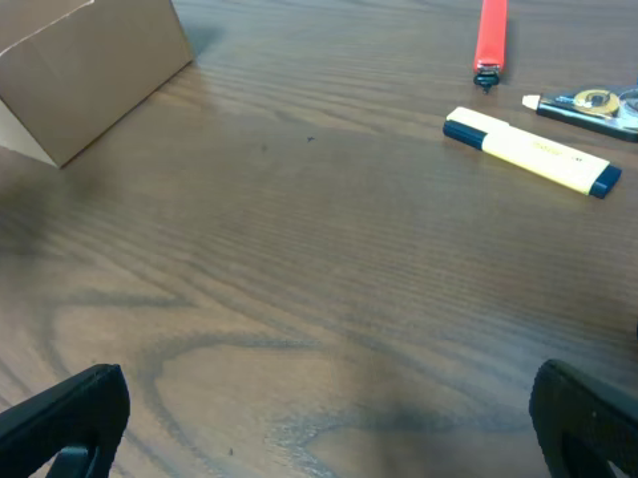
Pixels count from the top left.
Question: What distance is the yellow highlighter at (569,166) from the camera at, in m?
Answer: 0.267m

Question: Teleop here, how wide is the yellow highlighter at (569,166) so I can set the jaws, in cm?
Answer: 2.4cm

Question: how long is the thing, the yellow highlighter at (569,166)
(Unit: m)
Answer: 0.114m

